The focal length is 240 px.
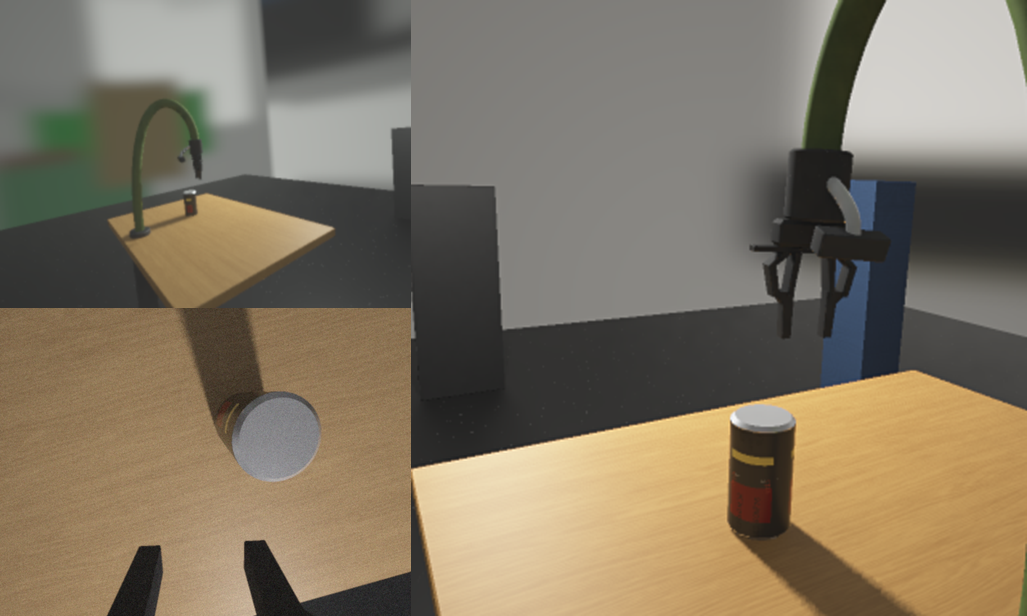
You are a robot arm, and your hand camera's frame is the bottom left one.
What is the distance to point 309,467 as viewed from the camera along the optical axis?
307 mm

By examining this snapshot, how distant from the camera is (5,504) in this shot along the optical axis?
11.56 inches

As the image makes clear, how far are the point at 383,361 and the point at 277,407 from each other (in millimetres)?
213

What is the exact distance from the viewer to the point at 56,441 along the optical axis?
0.277 m

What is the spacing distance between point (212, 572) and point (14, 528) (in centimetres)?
26.5

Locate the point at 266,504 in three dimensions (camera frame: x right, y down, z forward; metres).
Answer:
(0.083, 0.057, 0.318)

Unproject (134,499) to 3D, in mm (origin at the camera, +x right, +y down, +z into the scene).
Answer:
(-89, 48, 303)

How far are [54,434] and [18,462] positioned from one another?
0.185 ft

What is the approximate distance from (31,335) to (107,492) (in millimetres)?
184

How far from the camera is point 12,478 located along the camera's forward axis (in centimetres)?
28.5

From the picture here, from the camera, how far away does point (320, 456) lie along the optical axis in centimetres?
30.4

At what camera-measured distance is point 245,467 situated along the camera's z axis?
17.4 centimetres

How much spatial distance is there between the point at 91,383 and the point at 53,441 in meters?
0.081

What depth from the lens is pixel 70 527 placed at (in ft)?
1.009

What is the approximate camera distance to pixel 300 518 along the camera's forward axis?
0.327 meters

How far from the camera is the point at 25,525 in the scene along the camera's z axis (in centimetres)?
30.3

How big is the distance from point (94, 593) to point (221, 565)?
18.3cm

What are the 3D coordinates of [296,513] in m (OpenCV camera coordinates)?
(0.125, 0.070, 0.324)
